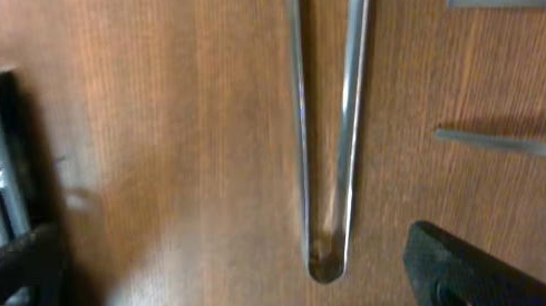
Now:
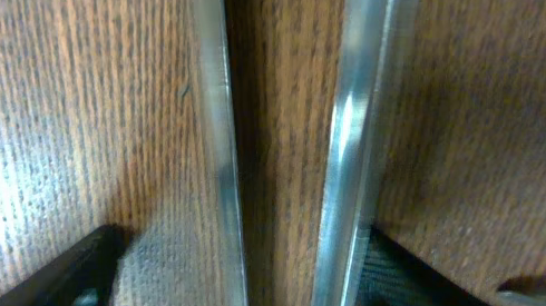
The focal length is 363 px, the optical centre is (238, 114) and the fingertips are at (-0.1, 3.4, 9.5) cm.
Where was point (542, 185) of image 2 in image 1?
[445, 59]
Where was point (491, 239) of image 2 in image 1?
[425, 97]
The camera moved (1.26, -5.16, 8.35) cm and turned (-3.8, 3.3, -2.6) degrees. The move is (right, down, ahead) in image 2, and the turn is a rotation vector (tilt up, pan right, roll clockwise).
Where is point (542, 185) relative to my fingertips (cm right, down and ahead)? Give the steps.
Match in image 1: (445, 59)
Lens distortion: small
Corrected for the turn = (445, 59) rotated by (3.8, -3.3, 2.6) degrees = (423, 45)
Disparity in y = 45 − 185 = -140 px
Pixels from centre = 45 − 114 = -69 px
Depth = (focal length × move down − pixels from centre × move ahead) / disparity = (363 × (-5.16) − (-69) × 8.35) / (-140) = (-1873.08 − (-576.15)) / (-140) = -1296.93 / (-140) = 9.3 cm
Right of the camera = (x − centre x) × depth / focal length = (542 − 238) × 9.3 / 363 = 7.8 cm
Down from the camera = (y − centre y) × depth / focal length = (185 − 114) × 9.3 / 363 = 1.8 cm
From the fingertips = (right, down, depth) − fingertips = (7.8, 1.8, 9.3) − (-0.1, 3.4, 9.5) = (7.9, -1.6, -0.2) cm
Between the fingers? no
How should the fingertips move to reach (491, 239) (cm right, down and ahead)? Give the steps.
Match in image 1: (425, 97)
Lens distortion: small
Corrected for the turn = (425, 97) rotated by (3.8, -3.3, 2.6) degrees = (401, 81)
Disparity in y = 81 − 239 = -158 px
Pixels from centre = 81 − 114 = -33 px
Depth = (focal length × move down − pixels from centre × move ahead) / disparity = (363 × (-5.16) − (-33) × 8.35) / (-158) = (-1873.08 − (-275.55)) / (-158) = -1597.53 / (-158) = 10.1 cm
Right of the camera ≈ 7.2 cm
Down from the camera ≈ 3.5 cm
From the fingertips = (right, down, depth) − fingertips = (7.2, 3.5, 10.1) − (-0.1, 3.4, 9.5) = (7.3, 0.1, 0.6) cm
Between the fingers? no
